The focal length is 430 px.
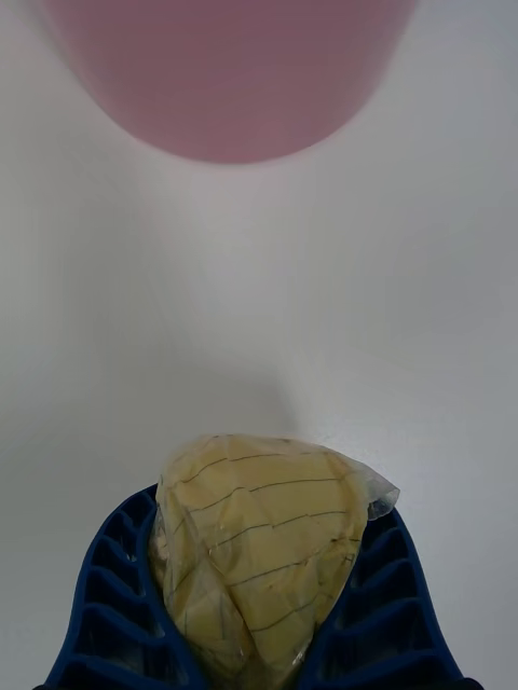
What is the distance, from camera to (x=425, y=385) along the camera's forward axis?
18.0 centimetres

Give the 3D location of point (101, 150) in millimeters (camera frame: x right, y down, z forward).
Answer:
(-67, -85, 181)

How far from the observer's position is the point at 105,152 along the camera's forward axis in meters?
0.18

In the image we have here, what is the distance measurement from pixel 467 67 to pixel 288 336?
0.488 ft

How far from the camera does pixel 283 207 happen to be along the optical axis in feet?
0.60

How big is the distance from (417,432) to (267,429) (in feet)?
0.21

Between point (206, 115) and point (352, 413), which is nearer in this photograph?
point (206, 115)

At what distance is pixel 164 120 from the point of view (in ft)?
0.53

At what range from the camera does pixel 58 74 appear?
182mm

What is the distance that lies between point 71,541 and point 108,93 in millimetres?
177

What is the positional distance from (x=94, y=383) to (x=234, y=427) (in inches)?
2.41

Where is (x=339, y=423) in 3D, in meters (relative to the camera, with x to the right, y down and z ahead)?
(0.034, 0.032, 0.178)

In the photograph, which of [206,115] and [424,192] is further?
[424,192]

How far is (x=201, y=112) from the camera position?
6.00 inches

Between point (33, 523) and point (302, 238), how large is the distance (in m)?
0.16

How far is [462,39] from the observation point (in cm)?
19.2

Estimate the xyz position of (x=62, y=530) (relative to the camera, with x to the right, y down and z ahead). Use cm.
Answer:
(-8.0, 7.5, 17.1)

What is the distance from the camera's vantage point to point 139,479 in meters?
0.17

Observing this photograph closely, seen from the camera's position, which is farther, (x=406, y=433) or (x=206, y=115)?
(x=406, y=433)

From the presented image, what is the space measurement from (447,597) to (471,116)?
0.686ft

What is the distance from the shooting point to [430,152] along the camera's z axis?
188mm
